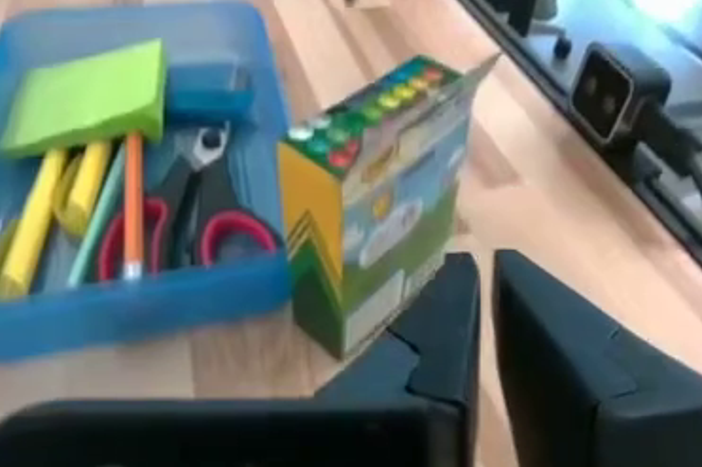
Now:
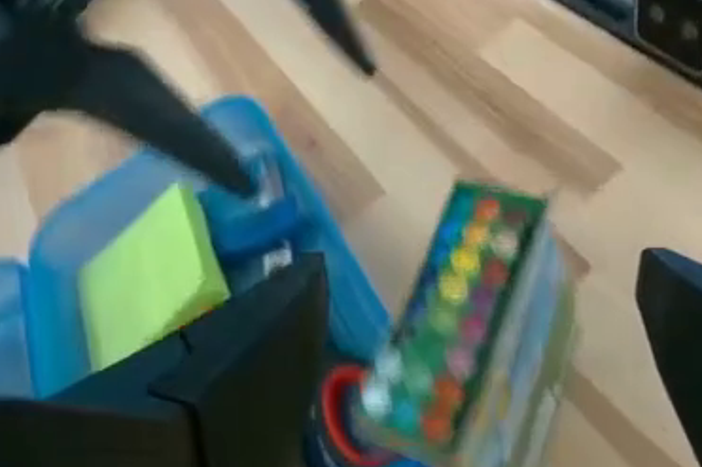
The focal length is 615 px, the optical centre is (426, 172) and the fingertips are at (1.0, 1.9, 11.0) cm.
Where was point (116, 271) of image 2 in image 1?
[63, 80]
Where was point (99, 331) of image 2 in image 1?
[25, 113]
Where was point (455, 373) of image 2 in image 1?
[365, 140]
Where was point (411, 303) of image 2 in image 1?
[352, 97]
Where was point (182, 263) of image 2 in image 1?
[133, 91]
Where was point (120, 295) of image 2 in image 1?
[57, 96]
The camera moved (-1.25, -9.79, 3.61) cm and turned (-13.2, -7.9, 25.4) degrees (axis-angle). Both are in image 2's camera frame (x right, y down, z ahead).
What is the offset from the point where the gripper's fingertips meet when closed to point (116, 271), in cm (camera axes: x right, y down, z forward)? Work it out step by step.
Match in image 1: (63, 80)
Lens distortion: small
Without the rotation = (63, 80) rotated by (13.2, 7.9, -25.4) degrees = (124, 89)
Shift in y = 89 - 271 = -182 px
Pixels from centre = 89 - 172 = -83 px
Depth = (focal length * move down - pixels from centre * move ahead) / shift = (615 * (-9.79) - (-83) * 3.61) / (-182) = (-6020.85 - (-299.63)) / (-182) = -5721.22 / (-182) = 31.4 cm
Right of the camera ≈ -16.0 cm
Down from the camera ≈ 5.1 cm
From the fingertips = (right, down, depth) - fingertips = (-16.0, 5.1, 31.4) - (1.0, 1.9, 11.0) = (-17.0, 3.2, 20.4) cm
Would closing now pinch that exact spot? no
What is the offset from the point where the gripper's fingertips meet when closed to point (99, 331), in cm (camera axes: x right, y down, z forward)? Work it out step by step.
Match in image 1: (25, 113)
Lens distortion: small
Without the rotation = (25, 113) rotated by (13.2, 7.9, -25.4) degrees = (112, 133)
Shift in y = 133 - 331 = -198 px
Pixels from centre = 133 - 172 = -39 px
Depth = (focal length * move down - pixels from centre * move ahead) / shift = (615 * (-9.79) - (-39) * 3.61) / (-198) = (-6020.85 - (-140.79)) / (-198) = -5880.06 / (-198) = 29.7 cm
Right of the camera ≈ -15.9 cm
Down from the camera ≈ 7.8 cm
From the fingertips = (right, down, depth) - fingertips = (-15.9, 7.8, 29.7) - (1.0, 1.9, 11.0) = (-16.9, 5.9, 18.7) cm
Would closing now pinch that exact spot? no
